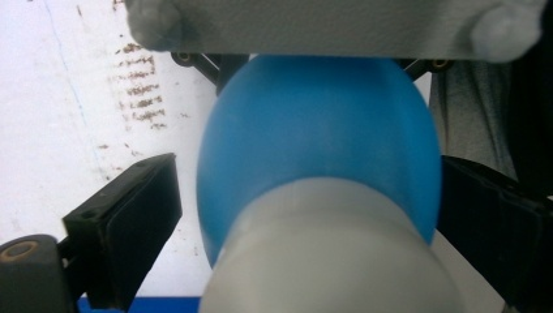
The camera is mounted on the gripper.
**Question:** Could you estimate how far the spot at (505, 265) is from the camera?
**Answer:** The camera is 7.9 cm from the spot at (505, 265).

**Question:** distance from camera to the spot at (154, 137)?
**Answer:** Estimated at 25.4 cm.

**Question:** Looking at this photo, what's the depth of the spot at (98, 128)?
**Answer:** 25.5 cm, roughly.

**Question:** Depth reading at the spot at (501, 202)?
**Answer:** 7.8 cm, roughly.

**Question:** Camera distance of the spot at (43, 56)?
**Answer:** Roughly 23.7 cm from the viewpoint.

**Question:** camera to the spot at (76, 153) distance pls
**Answer:** I'd say 26.5 cm.

